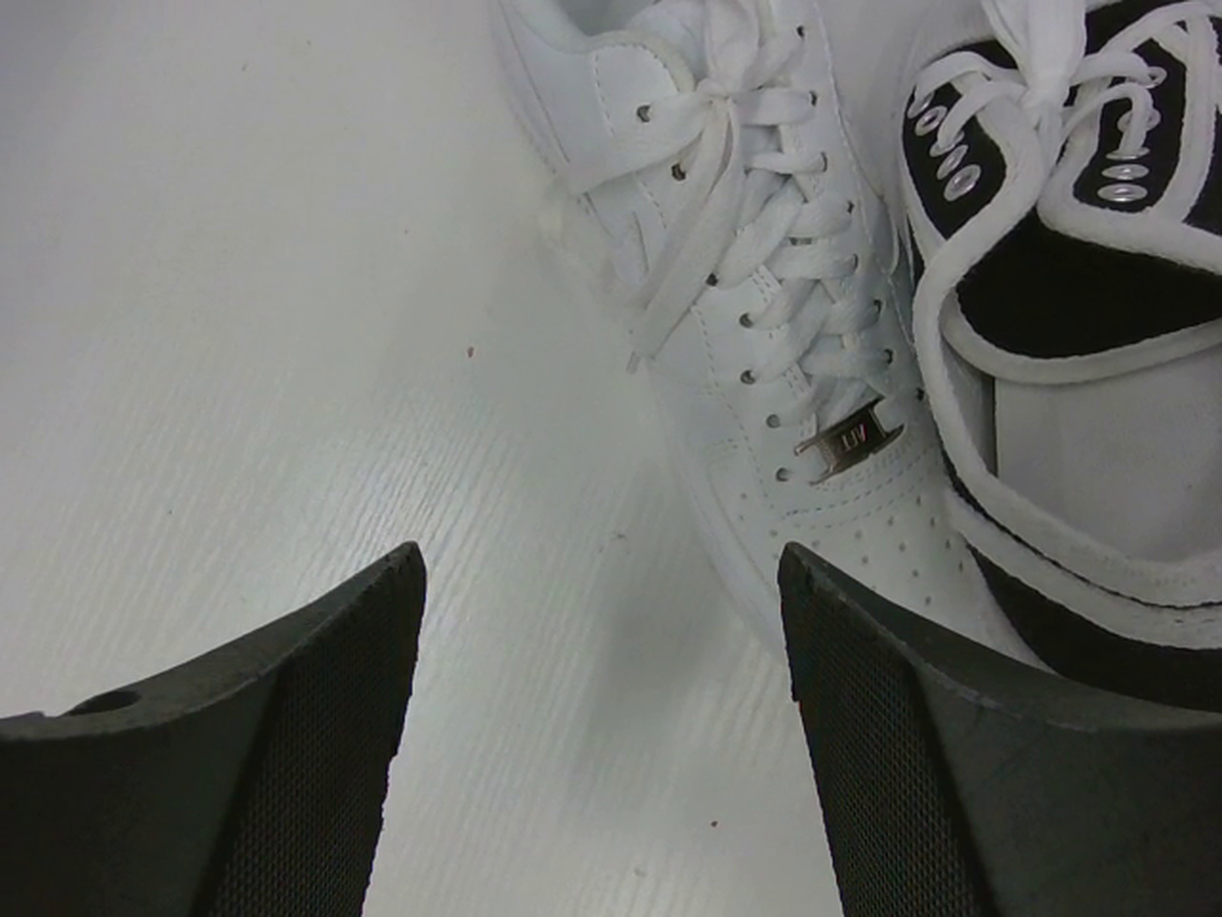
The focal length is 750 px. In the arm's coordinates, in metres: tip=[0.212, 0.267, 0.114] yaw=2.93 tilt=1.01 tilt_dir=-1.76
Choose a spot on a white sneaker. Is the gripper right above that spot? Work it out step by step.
White sneaker: at (718, 209)
Where the gripper would land: (612, 567)
Offset right in the picture ≈ 0.027 m
Offset up in the picture ≈ 0.075 m
Picture right, in the arm's axes = (cos(yaw), sin(yaw)) = (cos(2.93), sin(2.93)) = (-0.978, 0.210)
Picture up, in the arm's axes = (-sin(yaw), cos(yaw)) = (-0.210, -0.978)
Move = offset right · picture right + offset up · picture up = 0.027 · (-0.978, 0.210) + 0.075 · (-0.210, -0.978) = (-0.042, -0.068) m
Goal = tip + move = (0.212, 0.267) + (-0.042, -0.068) = (0.170, 0.199) m
Distance to move = √((-0.042)² + (-0.068)²) = 0.080 m
Lined up (within 0.02 m)? 0.080 ≥ 0.02, so no
